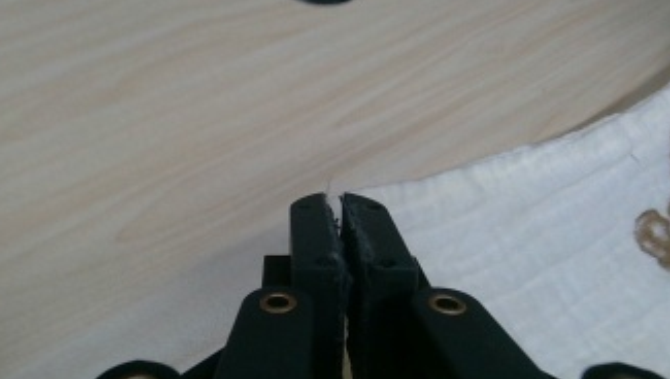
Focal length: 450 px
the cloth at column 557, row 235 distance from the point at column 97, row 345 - 0.167 metres
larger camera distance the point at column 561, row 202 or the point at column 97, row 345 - the point at column 561, row 202
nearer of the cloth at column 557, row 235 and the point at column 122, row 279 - the point at column 122, row 279
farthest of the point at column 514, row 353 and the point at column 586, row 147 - the point at column 586, row 147
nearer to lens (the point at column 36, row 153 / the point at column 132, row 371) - the point at column 132, row 371
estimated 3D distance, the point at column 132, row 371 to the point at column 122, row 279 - 0.100 metres
